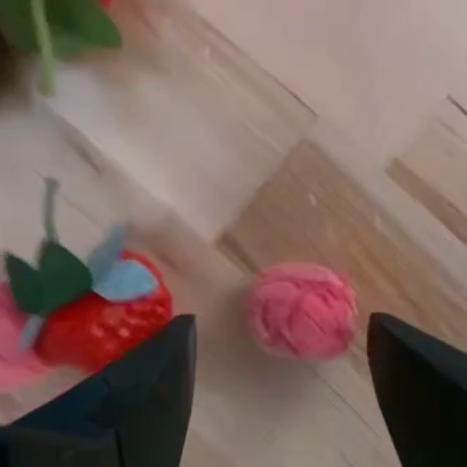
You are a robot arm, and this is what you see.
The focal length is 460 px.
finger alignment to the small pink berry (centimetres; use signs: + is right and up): [0.4, 0.5]
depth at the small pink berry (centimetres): 10.8
